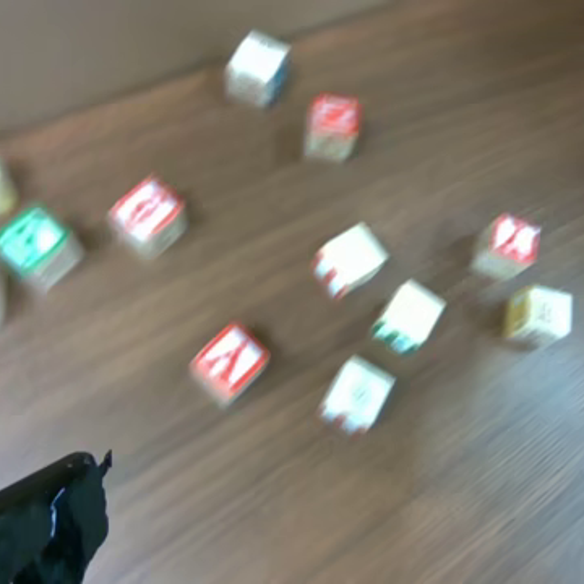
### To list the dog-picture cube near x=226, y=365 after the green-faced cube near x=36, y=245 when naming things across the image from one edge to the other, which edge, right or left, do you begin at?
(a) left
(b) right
a

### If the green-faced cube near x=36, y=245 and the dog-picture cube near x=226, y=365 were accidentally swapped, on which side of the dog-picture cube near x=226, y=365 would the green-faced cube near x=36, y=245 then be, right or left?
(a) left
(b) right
b

